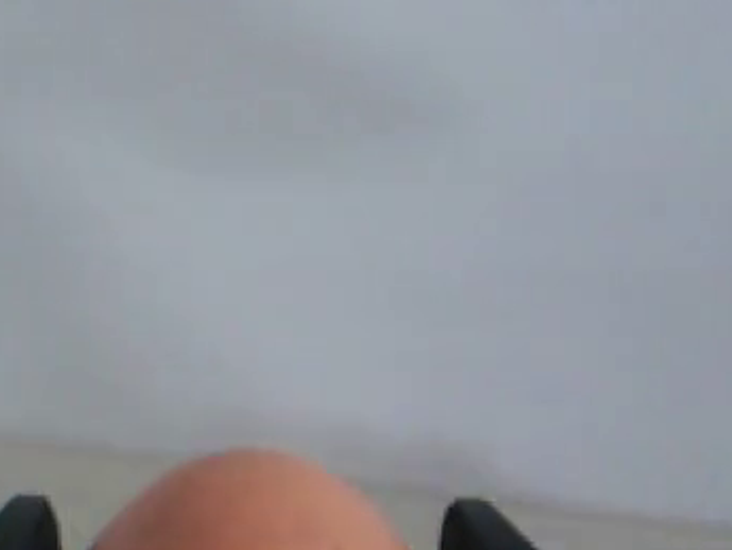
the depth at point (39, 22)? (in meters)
0.39 meters
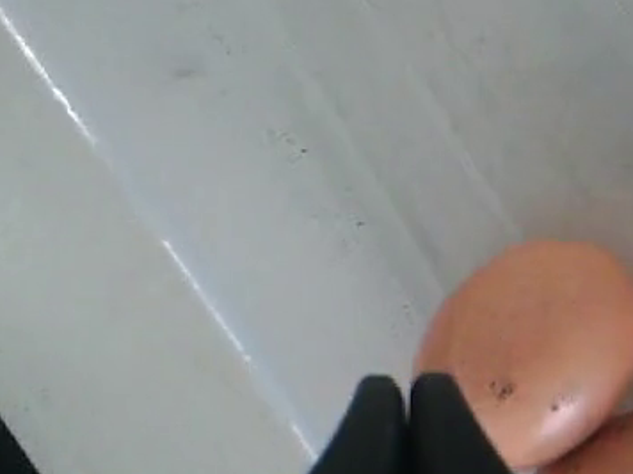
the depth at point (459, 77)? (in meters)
0.20 meters
